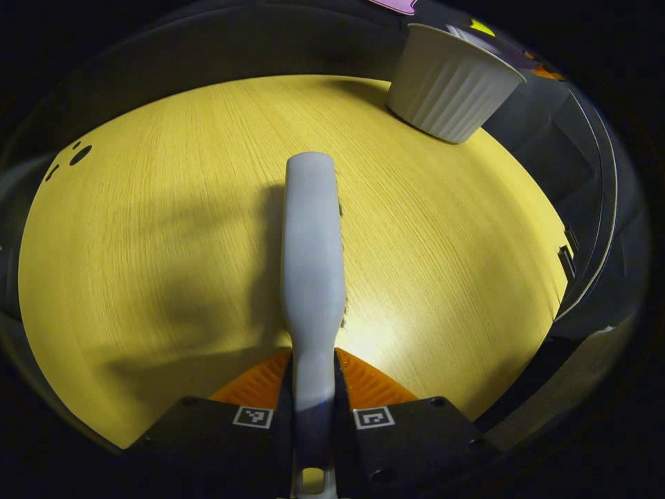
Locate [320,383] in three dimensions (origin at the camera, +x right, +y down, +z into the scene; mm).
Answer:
(-4, 75, 90)

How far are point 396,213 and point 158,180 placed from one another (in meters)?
0.240

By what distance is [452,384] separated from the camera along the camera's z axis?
5.80 inches

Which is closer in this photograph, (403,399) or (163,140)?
(403,399)

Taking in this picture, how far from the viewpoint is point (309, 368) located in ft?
0.317

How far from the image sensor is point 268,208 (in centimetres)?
17.5

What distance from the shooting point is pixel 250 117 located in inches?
8.70

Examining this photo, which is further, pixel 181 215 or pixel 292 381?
pixel 181 215

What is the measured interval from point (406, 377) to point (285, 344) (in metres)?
0.102

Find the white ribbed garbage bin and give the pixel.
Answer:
(450,83)

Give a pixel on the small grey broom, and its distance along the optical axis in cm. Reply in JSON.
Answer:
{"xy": [312, 242], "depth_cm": 12.2}

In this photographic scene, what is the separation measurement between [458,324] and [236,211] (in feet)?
0.751

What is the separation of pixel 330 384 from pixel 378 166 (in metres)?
0.230

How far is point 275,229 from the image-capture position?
16.9cm

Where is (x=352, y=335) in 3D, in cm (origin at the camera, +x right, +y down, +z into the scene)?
(1.5, 7.1, 15.0)

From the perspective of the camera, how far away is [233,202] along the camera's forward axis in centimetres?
17.0

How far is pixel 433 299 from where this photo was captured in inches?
6.93

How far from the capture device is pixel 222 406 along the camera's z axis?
2.24 inches

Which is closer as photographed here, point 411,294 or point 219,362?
point 219,362

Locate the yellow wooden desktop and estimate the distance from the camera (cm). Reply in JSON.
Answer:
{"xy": [149, 242], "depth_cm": 13.9}
